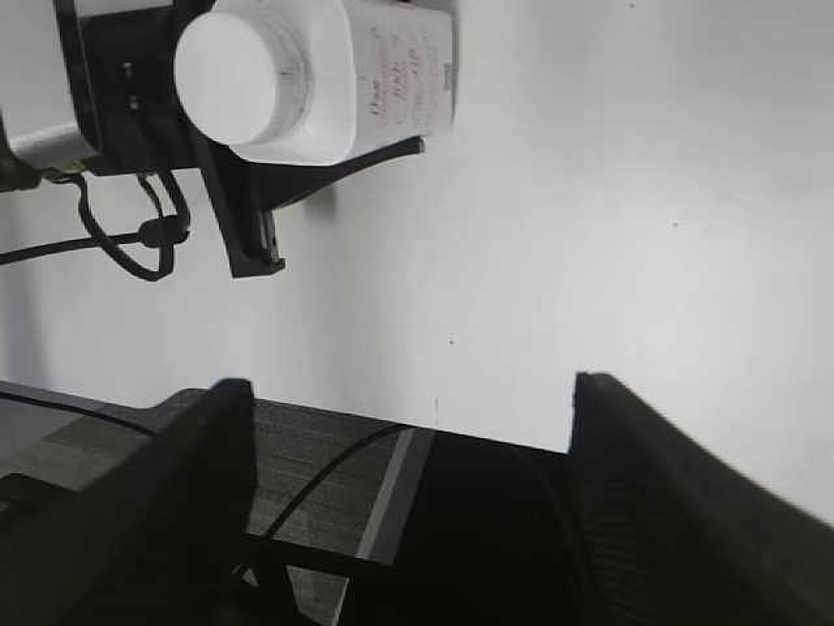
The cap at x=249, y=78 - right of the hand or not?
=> no
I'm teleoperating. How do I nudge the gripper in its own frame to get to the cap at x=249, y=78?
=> 4.6 cm left; 5.2 cm up; 9.8 cm forward
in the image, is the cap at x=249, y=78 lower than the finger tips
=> no
